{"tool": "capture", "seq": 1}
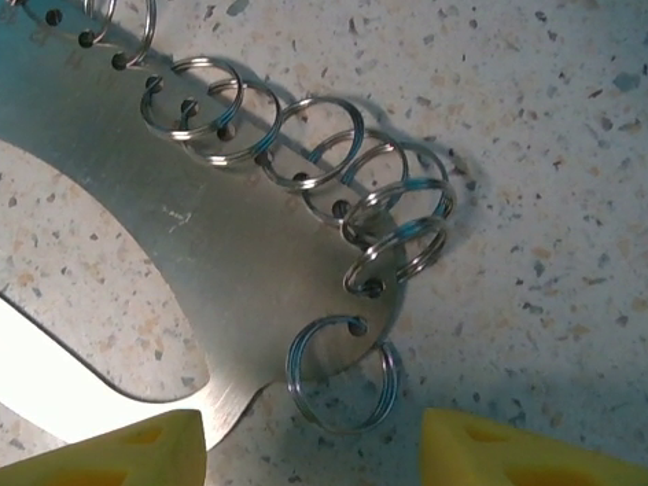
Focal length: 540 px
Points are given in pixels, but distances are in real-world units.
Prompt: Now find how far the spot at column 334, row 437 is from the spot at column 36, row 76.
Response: approx 106 millimeters

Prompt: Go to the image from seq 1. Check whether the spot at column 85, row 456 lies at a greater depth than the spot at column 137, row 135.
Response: no

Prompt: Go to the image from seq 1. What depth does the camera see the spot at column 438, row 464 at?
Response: I'd estimate 83 millimeters.

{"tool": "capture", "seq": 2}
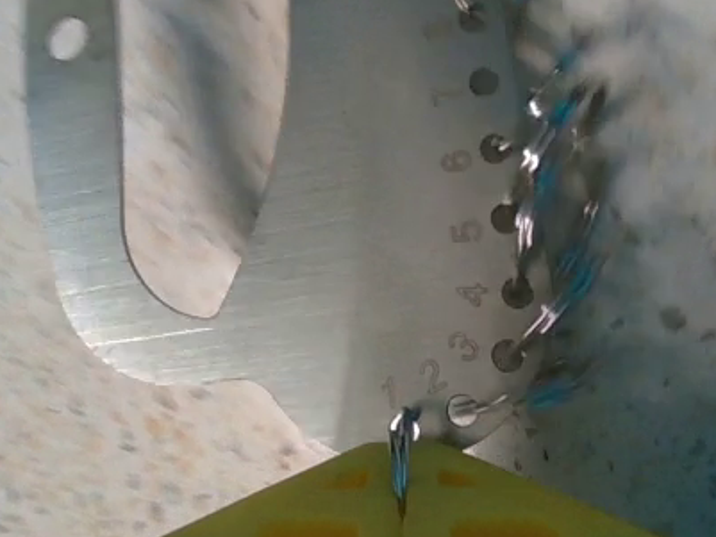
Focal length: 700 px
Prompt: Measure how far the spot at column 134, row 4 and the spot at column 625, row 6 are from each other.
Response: Close to 100 millimeters.

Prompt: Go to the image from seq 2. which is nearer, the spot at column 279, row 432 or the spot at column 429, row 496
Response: the spot at column 429, row 496

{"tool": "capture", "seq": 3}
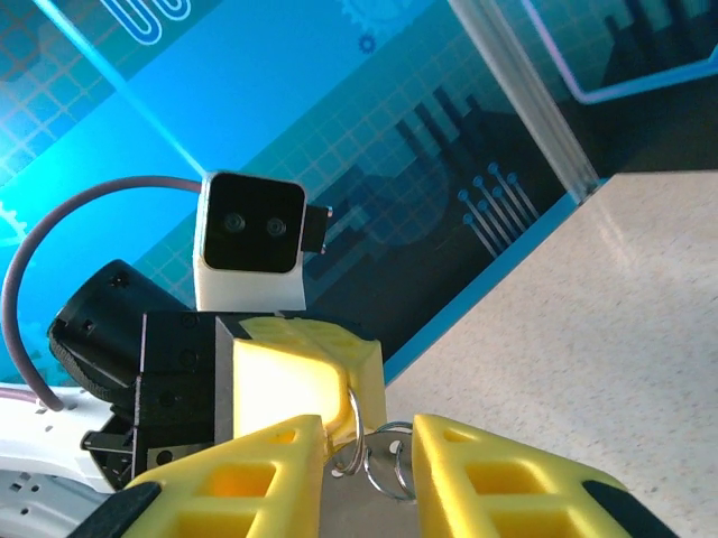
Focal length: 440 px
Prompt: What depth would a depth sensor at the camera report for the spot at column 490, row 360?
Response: Maybe 600 millimeters.

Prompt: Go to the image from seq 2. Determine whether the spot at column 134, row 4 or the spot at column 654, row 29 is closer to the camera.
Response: Should be the spot at column 654, row 29.

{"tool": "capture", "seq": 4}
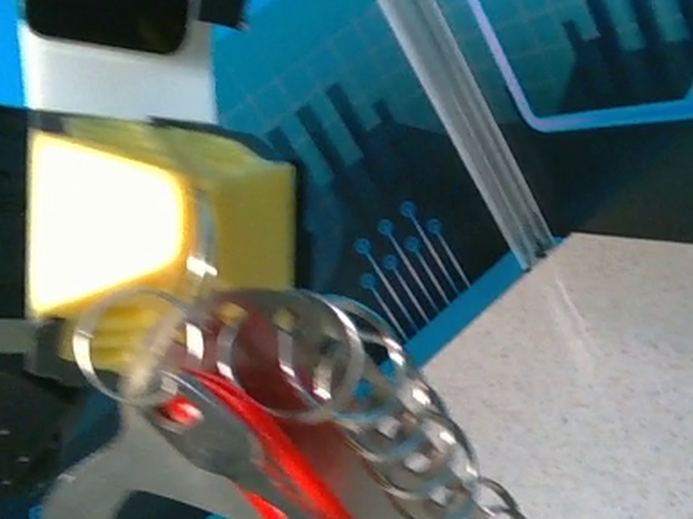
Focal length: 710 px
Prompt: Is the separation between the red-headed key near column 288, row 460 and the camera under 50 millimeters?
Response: no

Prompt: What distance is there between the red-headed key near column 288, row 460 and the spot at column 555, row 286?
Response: I get 720 millimeters.

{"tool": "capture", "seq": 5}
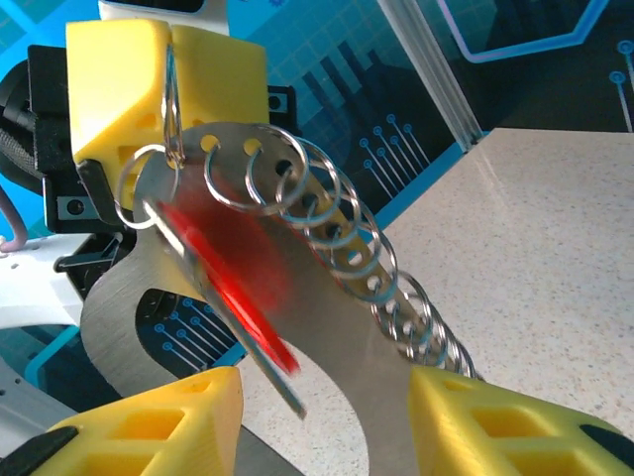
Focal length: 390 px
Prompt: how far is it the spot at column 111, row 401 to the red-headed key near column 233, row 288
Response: I'd say 831 millimeters.

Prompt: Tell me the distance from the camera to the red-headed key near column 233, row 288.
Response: I'd estimate 83 millimeters.

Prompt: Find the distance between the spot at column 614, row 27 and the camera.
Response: I'd say 454 millimeters.

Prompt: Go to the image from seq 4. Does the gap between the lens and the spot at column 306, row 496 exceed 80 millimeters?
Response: yes

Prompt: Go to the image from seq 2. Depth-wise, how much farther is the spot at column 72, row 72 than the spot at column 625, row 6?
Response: That's about 56 millimeters.

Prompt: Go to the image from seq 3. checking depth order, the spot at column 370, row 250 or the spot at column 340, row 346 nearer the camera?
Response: Pretty sure it's the spot at column 340, row 346.

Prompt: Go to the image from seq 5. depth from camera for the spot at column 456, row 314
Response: I'd estimate 493 millimeters.

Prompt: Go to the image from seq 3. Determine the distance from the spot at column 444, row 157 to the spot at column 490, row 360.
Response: That's roughly 358 millimeters.

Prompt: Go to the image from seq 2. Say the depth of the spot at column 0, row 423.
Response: Looks like 168 millimeters.

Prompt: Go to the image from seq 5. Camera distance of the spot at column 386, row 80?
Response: I'd estimate 747 millimeters.

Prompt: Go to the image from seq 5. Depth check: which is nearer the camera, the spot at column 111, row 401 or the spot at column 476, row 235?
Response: The spot at column 476, row 235 is in front.

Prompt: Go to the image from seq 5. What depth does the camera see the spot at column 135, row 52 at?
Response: Depth: 81 millimeters.

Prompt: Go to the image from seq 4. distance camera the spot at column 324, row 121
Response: 809 millimeters or so.

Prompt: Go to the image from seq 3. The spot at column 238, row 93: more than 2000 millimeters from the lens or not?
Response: no

